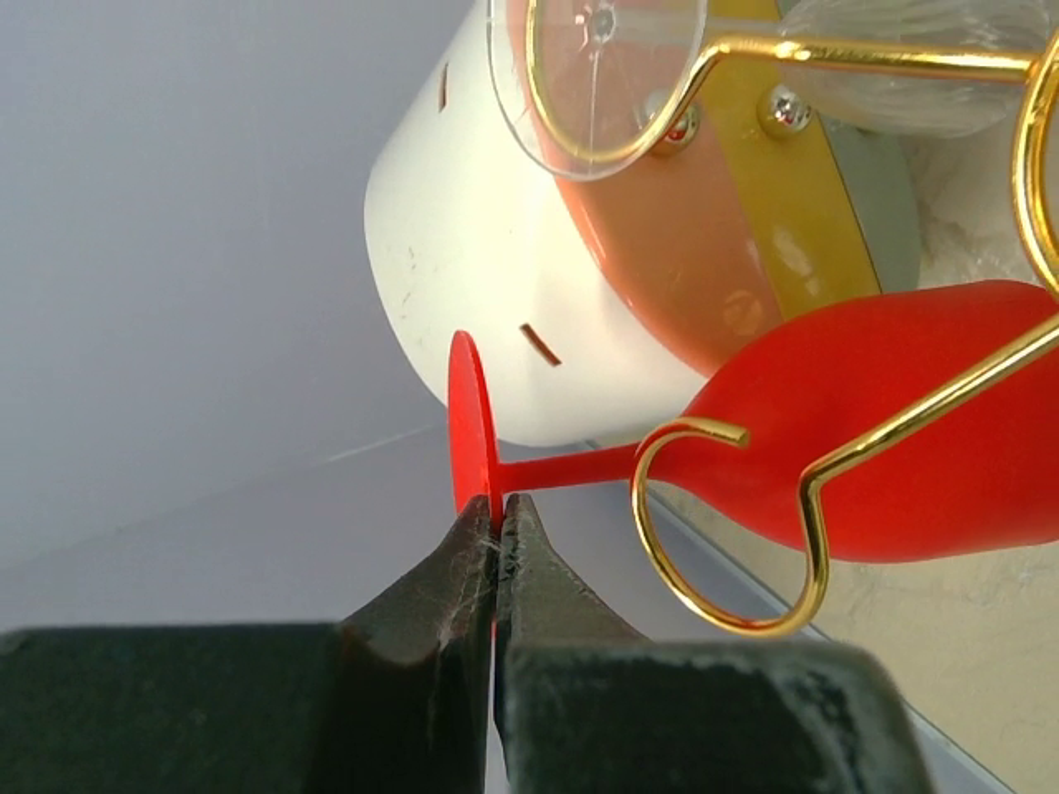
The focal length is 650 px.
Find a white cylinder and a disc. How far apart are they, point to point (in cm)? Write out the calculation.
White cylinder: at (475, 248), depth ≈ 26.1 cm
Disc: at (589, 73), depth ≈ 13.1 cm
Gap across the image ≈ 3.6 cm
Depth gap = 26.1 - 13.1 = 13.0 cm
Straight-line distance = √(gap across the image² + depth gap²) = √(3.6² + 13.0²) = 13.5 cm
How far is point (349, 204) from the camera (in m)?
0.523
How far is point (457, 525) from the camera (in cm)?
12.3
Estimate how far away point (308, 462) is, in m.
0.633
